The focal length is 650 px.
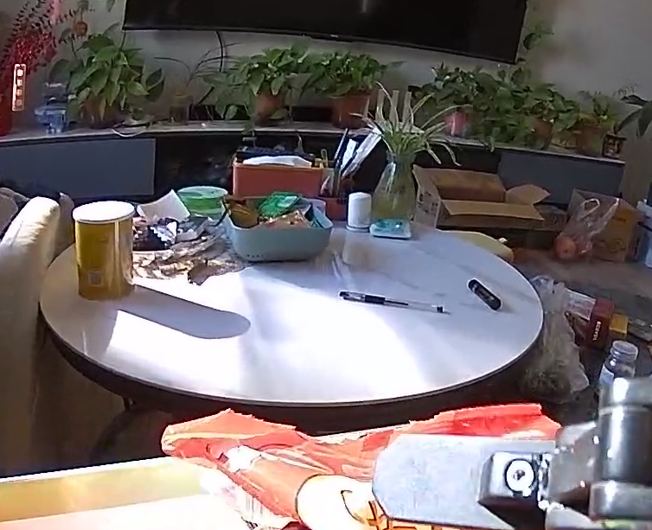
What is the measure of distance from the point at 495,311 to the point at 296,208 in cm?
40.0

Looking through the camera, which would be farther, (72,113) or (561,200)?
(561,200)

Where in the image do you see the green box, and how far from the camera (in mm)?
(31, 497), 262 mm

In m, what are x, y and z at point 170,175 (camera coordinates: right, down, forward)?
(-0.561, -0.328, 2.276)

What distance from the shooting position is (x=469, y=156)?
251.7 cm

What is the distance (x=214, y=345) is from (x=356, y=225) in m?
0.515

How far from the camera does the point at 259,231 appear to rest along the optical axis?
3.213 feet

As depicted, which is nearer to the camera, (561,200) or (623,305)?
(623,305)

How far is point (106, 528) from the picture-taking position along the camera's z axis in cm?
28.0

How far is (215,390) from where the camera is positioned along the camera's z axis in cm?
66.4

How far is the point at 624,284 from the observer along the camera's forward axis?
2310mm

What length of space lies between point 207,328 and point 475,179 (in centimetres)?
187.3

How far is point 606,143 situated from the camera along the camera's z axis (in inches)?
107.29

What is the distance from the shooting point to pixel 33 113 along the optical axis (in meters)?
2.133

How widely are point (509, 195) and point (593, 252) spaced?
444mm

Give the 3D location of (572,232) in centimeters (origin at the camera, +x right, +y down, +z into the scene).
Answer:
(98.6, -15.3, 250.4)

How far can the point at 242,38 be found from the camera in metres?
2.359

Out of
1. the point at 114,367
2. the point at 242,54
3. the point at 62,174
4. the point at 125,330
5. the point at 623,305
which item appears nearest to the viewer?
the point at 114,367
